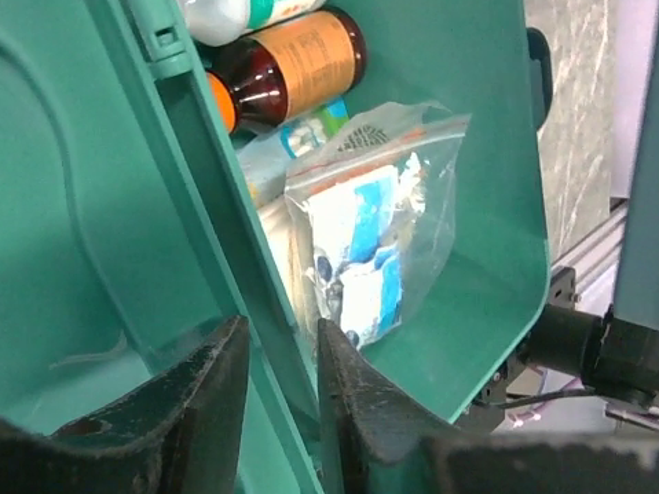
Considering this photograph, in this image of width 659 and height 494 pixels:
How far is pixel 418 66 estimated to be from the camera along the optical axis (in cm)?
26.4

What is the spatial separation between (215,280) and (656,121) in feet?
0.47

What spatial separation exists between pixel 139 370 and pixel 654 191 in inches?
6.93

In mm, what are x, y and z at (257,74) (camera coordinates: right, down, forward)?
(-31, -74, 234)

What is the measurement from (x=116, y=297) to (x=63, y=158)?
0.04 m

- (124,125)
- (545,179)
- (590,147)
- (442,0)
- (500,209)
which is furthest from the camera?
(590,147)

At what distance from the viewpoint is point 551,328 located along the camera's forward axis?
513 mm

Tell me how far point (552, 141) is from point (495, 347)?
0.35 metres

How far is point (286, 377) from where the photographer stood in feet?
0.57

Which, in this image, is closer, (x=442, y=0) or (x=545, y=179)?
(x=442, y=0)

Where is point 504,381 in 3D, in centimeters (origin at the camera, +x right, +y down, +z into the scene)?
(16.7, 13.0, 52.0)

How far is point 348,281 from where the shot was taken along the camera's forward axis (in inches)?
9.63

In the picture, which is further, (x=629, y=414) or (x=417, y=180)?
(x=629, y=414)

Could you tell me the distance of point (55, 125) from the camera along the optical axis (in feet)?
0.41

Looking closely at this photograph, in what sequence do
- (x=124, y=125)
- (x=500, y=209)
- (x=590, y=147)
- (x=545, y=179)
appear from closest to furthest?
1. (x=124, y=125)
2. (x=500, y=209)
3. (x=545, y=179)
4. (x=590, y=147)

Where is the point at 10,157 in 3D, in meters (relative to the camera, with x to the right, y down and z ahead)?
(-0.076, -0.021, 0.124)

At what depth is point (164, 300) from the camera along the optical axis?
15.0cm

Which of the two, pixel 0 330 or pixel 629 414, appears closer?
pixel 0 330

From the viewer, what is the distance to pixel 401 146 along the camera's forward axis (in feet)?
0.78

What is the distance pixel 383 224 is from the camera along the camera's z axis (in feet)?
0.81

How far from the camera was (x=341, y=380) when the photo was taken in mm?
97

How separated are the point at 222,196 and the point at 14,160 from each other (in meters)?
0.05

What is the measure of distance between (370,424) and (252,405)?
106 mm
